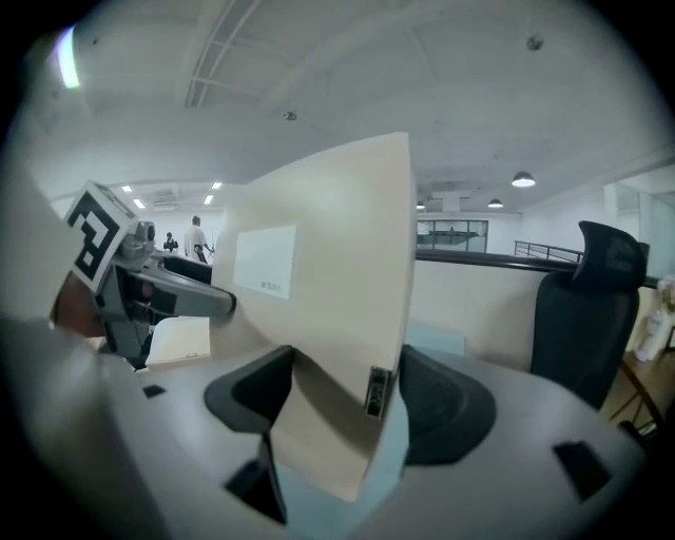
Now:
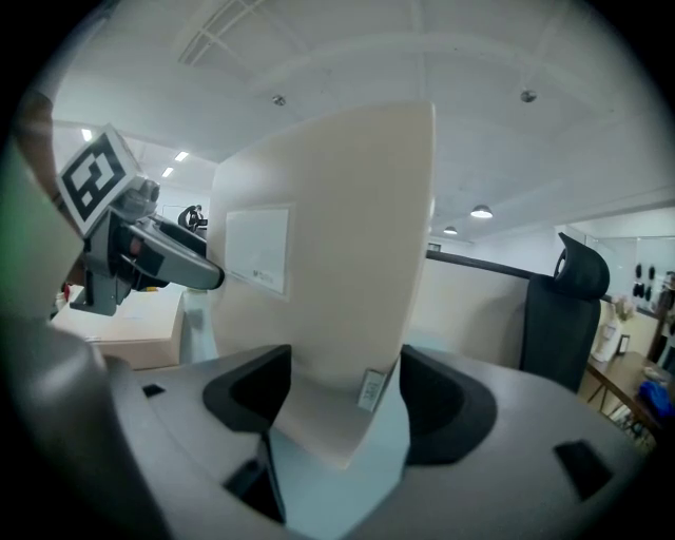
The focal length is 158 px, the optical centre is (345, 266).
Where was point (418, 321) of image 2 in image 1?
[438, 321]
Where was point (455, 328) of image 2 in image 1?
[475, 325]
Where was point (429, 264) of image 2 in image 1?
[445, 267]
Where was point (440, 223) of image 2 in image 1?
[483, 196]
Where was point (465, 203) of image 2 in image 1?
[504, 171]
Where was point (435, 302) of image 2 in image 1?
[454, 301]
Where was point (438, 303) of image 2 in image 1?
[457, 302]
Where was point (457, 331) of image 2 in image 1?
[478, 328]
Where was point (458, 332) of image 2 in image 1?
[479, 329]
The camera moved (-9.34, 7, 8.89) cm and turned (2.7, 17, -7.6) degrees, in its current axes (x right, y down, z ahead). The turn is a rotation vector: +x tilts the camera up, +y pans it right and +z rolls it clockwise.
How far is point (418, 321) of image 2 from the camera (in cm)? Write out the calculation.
In image 1: (438, 321)
Lens distortion: too large to triangulate
Estimated depth ≈ 49.8 cm
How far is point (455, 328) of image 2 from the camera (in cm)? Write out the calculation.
In image 1: (475, 325)
Lens distortion: too large to triangulate
Estimated depth ≈ 45.3 cm
